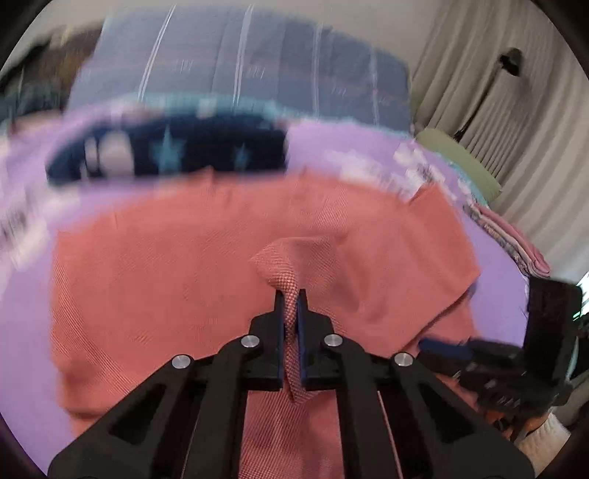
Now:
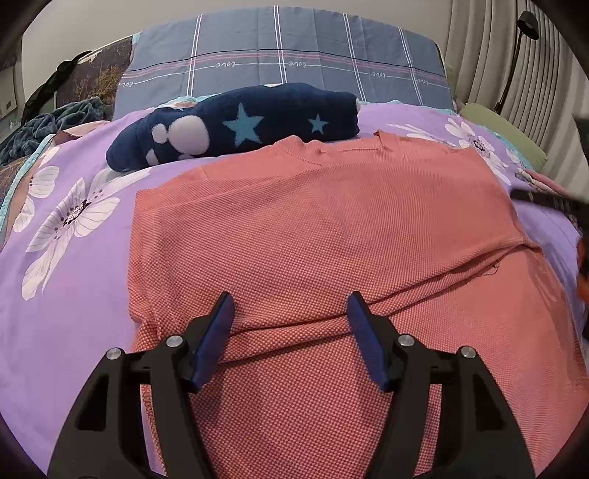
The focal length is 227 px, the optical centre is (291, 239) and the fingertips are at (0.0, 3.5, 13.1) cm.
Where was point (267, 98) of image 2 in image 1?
[195, 127]
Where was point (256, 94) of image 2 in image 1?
[185, 122]
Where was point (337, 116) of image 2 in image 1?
[264, 147]
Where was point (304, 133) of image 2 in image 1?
[227, 163]
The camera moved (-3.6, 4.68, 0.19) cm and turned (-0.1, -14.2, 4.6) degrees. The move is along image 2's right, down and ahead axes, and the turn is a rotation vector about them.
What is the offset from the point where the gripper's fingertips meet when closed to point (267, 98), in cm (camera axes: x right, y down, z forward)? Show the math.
Same point in image 1: (195, 127)
Lens distortion: too large to triangulate
Depth by eye ~ 24.9 cm
Right of the camera ~ -3.1 cm
Down from the camera ~ -18.0 cm
From the fingertips = (right, down, depth) - fingertips = (-3.1, -18.0, 24.9) - (0.0, 3.5, 13.1) = (-3.1, -21.5, 11.8) cm
Is that point where the fingertips would close? no
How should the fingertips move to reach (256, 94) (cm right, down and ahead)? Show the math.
Same point in image 1: (185, 122)
Lens distortion: too large to triangulate
Depth by eye ~ 25.0 cm
Right of the camera ~ -4.6 cm
Down from the camera ~ -18.8 cm
From the fingertips = (right, down, depth) - fingertips = (-4.6, -18.8, 25.0) - (0.0, 3.5, 13.1) = (-4.6, -22.3, 11.9) cm
Is that point where the fingertips would close? no
